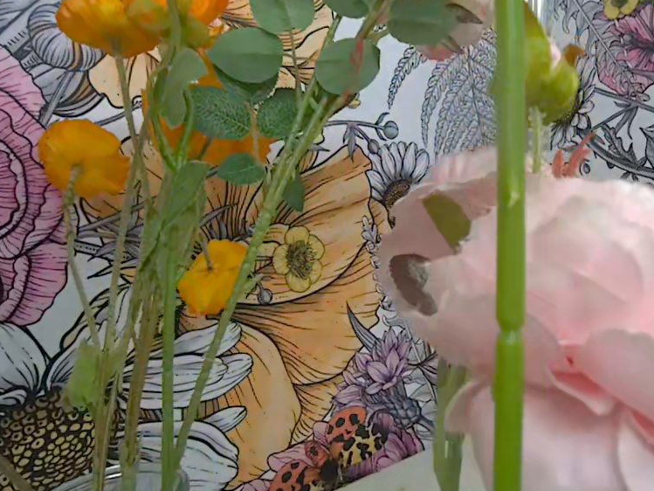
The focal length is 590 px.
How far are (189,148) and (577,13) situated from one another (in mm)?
589

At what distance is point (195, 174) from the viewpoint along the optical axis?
0.345m

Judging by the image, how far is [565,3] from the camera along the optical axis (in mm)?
742

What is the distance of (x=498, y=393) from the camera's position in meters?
0.085

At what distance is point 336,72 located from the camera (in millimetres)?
356

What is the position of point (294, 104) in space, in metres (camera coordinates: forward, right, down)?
(0.375, -0.015, -0.080)

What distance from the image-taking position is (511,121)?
0.290ft

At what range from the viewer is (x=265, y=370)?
2.205ft

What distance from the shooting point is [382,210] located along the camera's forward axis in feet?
2.359

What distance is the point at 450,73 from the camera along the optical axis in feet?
2.444

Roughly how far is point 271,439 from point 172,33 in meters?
0.448

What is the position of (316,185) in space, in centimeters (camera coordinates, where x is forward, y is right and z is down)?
(67.5, -0.4, -6.2)

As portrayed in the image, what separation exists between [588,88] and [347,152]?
1.085ft

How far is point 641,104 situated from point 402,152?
0.304 m

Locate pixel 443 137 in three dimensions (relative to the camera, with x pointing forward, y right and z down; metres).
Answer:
(0.750, 0.151, -0.131)

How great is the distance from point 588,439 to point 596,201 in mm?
37

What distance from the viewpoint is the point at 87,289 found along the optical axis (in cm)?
58.9
